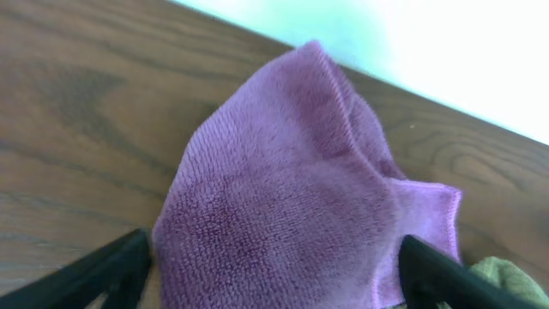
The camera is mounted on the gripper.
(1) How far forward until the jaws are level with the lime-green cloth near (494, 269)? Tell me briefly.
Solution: 0.073 m more.
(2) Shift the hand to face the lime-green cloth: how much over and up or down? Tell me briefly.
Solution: 0.157 m to the right and 0.085 m down, roughly.
